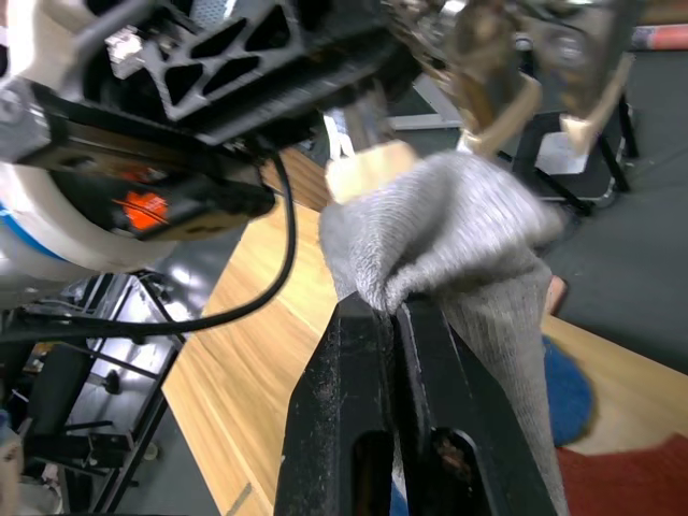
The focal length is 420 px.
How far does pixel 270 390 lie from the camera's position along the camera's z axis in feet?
1.313

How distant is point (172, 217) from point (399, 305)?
60mm

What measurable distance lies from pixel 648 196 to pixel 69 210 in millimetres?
1018

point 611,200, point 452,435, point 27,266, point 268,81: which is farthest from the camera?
point 611,200

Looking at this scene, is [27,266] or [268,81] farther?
[27,266]

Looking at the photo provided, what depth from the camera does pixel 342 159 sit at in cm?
9.3

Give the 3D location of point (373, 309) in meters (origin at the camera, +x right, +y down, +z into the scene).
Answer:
(0.006, 0.010, 0.082)

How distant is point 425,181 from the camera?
0.090 meters

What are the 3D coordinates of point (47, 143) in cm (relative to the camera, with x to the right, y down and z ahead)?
(-5.4, -2.1, 7.5)

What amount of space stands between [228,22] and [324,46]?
2.2 centimetres

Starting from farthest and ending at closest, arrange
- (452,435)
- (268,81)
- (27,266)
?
1. (27,266)
2. (268,81)
3. (452,435)

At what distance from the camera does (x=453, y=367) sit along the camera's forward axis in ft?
0.219

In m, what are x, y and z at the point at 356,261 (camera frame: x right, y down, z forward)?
(0.002, 0.001, 0.087)

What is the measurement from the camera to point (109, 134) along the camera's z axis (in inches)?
3.22

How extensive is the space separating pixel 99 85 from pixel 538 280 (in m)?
0.115

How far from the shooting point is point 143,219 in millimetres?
106

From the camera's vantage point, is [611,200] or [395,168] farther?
[611,200]

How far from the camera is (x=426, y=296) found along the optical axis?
0.284 ft

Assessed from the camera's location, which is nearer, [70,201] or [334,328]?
[334,328]

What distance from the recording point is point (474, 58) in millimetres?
87

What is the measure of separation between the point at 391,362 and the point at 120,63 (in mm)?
93

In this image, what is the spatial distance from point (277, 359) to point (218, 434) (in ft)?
0.348

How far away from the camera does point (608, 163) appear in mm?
803
